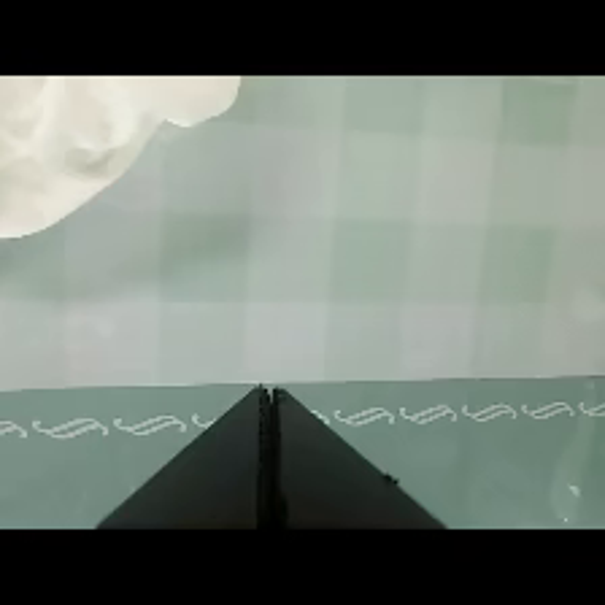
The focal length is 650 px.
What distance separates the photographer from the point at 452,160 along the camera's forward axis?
306mm

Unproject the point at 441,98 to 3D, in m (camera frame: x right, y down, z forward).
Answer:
(0.073, -0.099, 0.298)

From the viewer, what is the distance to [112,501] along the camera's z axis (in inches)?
11.87

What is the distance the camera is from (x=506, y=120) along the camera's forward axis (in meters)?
0.31

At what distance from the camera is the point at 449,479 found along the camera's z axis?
340mm

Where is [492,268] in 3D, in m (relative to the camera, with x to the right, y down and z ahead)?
(0.105, -0.022, 0.322)

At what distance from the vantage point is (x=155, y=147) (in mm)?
275

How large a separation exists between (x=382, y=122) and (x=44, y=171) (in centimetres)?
14.9

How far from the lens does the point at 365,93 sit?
0.29m

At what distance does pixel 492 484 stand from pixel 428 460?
0.04 metres

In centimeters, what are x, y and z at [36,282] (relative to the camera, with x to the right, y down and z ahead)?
(-10.4, -1.3, 27.5)

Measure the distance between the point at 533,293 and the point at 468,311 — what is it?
3.7 cm

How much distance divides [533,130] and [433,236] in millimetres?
70

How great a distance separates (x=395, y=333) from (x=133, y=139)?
15.1cm

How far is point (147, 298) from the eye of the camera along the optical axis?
28.6 cm

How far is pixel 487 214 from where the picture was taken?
0.32 metres

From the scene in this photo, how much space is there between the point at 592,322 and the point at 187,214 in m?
0.22

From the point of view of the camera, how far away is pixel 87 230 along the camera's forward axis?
0.28 m
